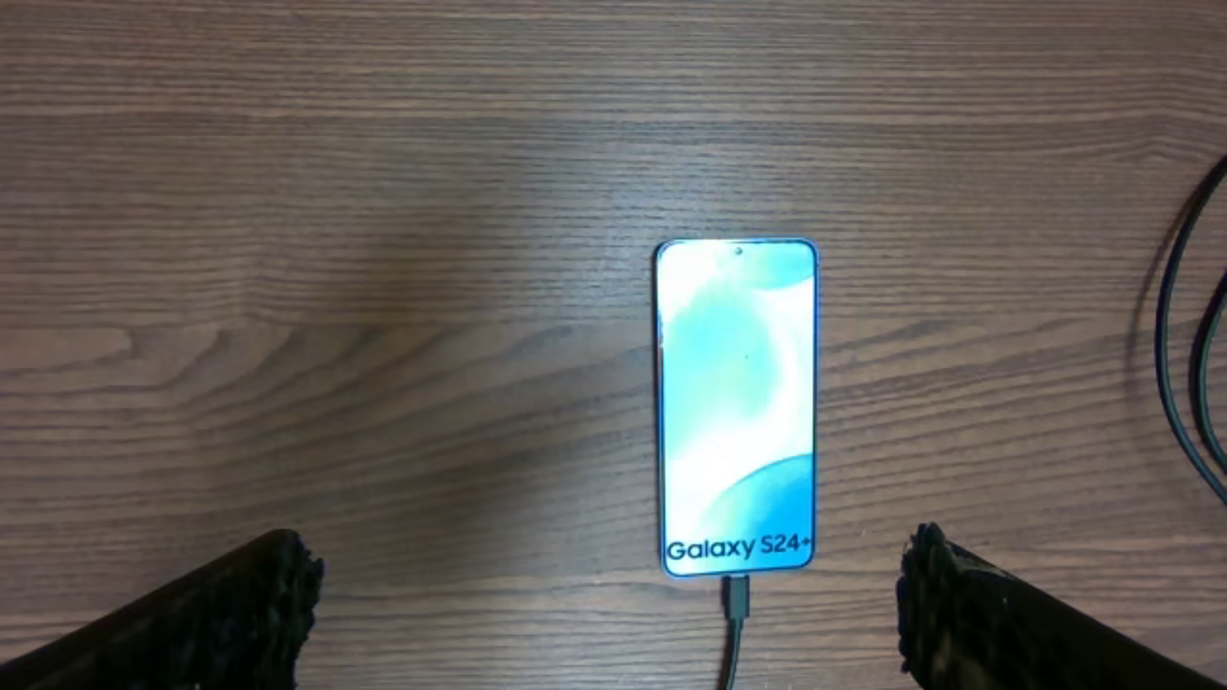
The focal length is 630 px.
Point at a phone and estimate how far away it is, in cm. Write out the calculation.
Location: (737, 407)
Opposite edges: (737, 240), (737, 572)
Size in pixels = 572 − 240 = 332 px
Physical size ≈ 15.7 cm
Distance from the camera = focal length × physical size ÷ size in pixels = 630 × 15.7 ÷ 332 = 29.8 cm
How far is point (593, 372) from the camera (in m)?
0.289
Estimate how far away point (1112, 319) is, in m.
0.320
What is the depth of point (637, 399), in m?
0.293
